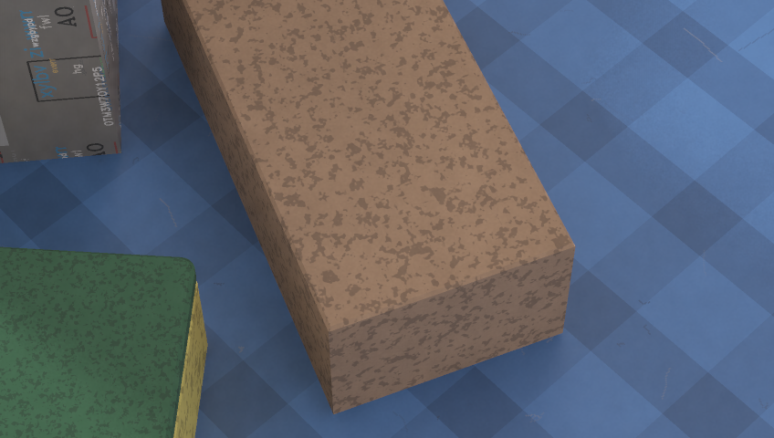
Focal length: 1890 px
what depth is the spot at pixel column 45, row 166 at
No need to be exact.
0.50 m.
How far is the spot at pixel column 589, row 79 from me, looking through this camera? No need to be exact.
0.51 m.
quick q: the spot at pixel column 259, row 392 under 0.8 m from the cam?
Yep.
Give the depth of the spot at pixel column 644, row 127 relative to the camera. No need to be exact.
0.50 m.
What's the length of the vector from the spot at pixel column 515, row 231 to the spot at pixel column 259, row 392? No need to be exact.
0.08 m.
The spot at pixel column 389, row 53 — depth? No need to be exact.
0.46 m.
